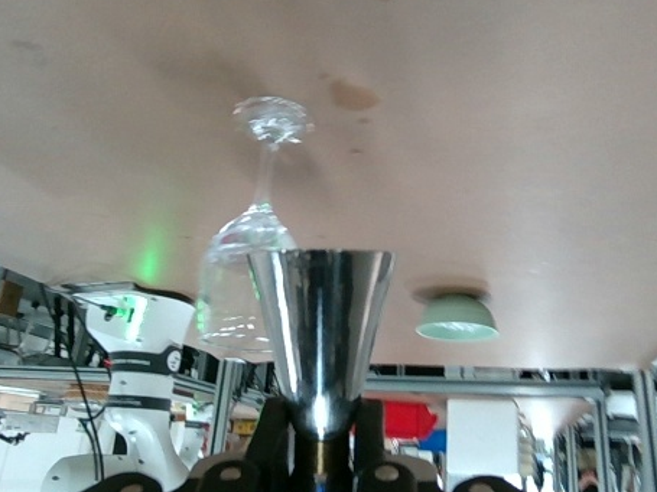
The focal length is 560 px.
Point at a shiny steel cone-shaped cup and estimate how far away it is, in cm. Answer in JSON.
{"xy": [321, 296], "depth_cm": 13.6}
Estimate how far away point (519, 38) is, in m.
0.376
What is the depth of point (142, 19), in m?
0.380
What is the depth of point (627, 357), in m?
1.334
